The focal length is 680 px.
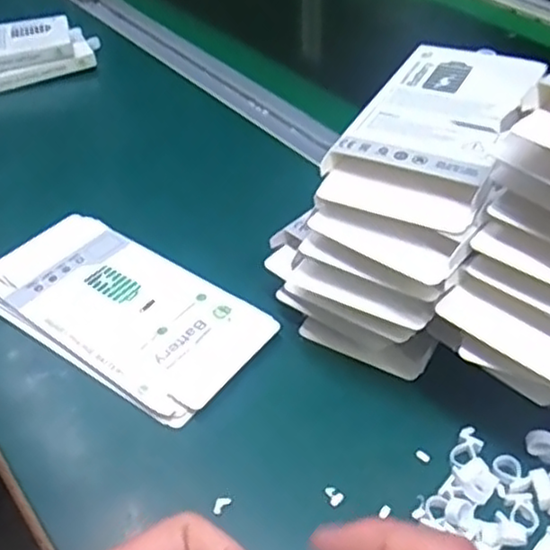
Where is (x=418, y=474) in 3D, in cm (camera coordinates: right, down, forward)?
(7.2, 10.0, 34.0)

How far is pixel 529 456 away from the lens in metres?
0.34

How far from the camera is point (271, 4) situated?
1038 mm

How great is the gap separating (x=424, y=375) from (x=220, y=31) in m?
0.84

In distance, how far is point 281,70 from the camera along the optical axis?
1.10 m

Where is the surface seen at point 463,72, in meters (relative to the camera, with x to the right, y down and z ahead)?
(0.109, -0.117, 0.399)

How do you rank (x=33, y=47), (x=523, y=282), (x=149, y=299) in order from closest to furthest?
(x=523, y=282)
(x=149, y=299)
(x=33, y=47)

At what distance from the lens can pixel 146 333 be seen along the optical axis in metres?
0.40

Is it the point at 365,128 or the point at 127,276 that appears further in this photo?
the point at 127,276

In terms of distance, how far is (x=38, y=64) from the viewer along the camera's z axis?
633 millimetres

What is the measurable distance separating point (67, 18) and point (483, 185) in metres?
0.51

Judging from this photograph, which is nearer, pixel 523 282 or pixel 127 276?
pixel 523 282

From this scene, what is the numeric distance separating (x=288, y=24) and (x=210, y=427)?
833 millimetres

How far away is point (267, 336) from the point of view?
0.40 m

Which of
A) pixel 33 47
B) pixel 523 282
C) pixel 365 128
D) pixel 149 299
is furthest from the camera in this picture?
pixel 33 47

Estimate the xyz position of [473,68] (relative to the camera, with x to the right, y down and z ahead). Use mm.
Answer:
(115, -120, 402)

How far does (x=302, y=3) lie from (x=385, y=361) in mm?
782

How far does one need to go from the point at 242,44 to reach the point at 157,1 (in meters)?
0.14

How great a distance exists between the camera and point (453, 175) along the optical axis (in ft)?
1.08

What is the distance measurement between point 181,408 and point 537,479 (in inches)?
7.19

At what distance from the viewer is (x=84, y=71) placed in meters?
0.65

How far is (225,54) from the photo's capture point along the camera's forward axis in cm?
110.6

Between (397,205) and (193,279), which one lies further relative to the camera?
(193,279)
